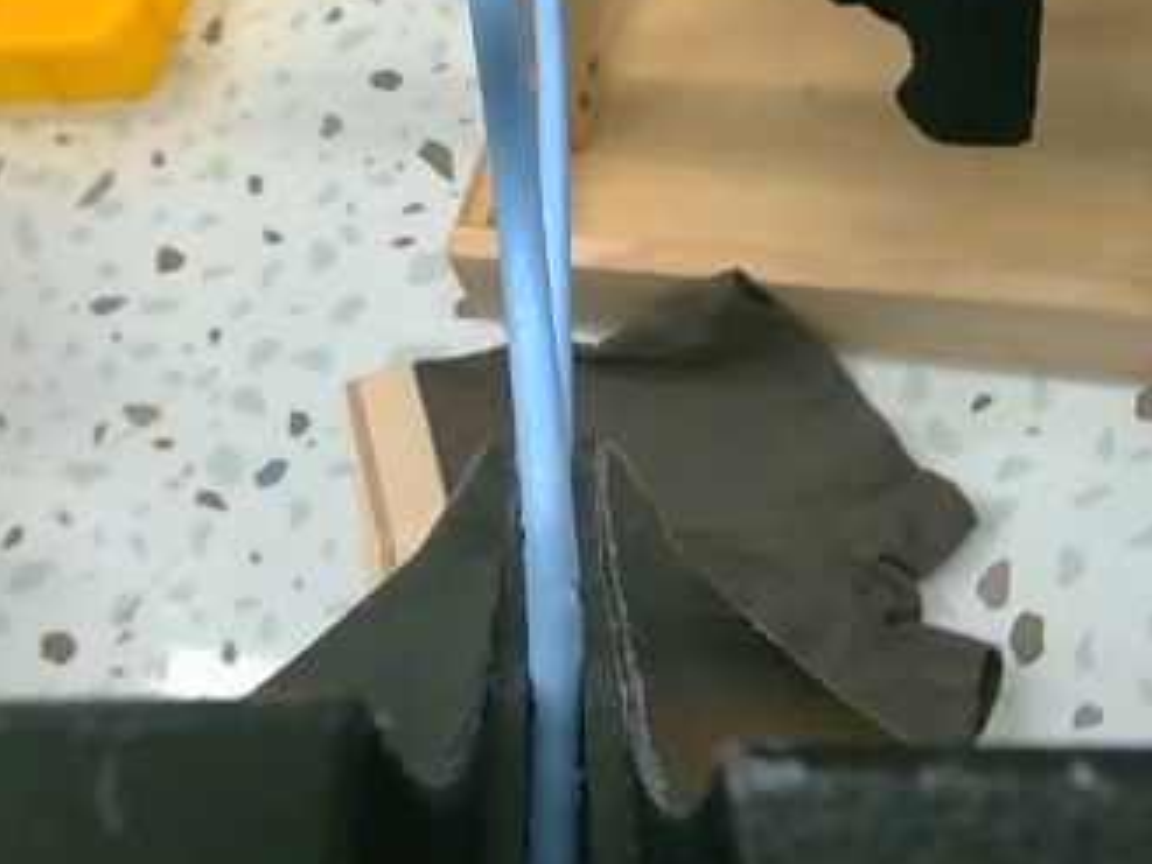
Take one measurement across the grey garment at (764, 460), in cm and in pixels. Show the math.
Physical size ≈ 21.3 cm
Edges: (637, 320), (988, 706)
Size in pixels = √((988 - 637)² + (706 - 320)²) = 522 px
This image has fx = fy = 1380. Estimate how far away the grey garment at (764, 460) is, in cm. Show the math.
Distance from the camera = focal length · physical size / size in pixels = 1380 · 21.3 / 522 = 56.3 cm
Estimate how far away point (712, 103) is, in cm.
67.3
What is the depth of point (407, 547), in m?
0.59
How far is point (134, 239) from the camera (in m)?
0.72
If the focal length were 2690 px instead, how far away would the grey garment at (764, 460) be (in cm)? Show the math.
Distance from the camera = focal length · physical size / size in pixels = 2690 · 21.3 / 522 = 109.8 cm
